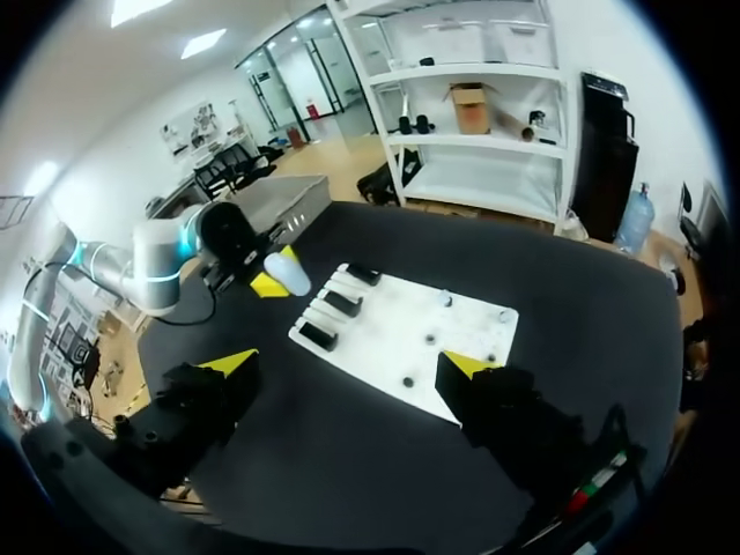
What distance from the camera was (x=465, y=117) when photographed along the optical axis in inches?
40.70

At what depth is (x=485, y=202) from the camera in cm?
133.6

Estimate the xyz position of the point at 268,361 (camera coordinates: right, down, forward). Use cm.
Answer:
(-13.4, 14.1, 34.2)

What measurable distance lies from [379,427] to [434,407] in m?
0.065

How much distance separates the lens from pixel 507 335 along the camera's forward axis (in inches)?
9.98

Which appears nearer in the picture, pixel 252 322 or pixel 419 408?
pixel 419 408

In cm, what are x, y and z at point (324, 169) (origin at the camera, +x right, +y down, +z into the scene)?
(-38.9, -123.6, 281.8)

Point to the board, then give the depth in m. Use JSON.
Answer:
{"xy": [463, 335], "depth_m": 0.276}

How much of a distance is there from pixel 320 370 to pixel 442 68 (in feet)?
4.447

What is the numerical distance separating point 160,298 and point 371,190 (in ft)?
5.438

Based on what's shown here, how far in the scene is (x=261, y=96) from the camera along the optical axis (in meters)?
3.185

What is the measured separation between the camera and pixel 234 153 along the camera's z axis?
2.827 m

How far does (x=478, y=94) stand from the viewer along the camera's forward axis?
2.876ft

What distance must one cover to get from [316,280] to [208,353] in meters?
0.257

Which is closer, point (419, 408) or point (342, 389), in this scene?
point (419, 408)

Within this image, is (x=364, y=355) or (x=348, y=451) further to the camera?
(x=364, y=355)

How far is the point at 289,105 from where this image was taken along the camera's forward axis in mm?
3616

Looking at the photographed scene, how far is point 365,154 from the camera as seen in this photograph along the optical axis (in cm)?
276.0
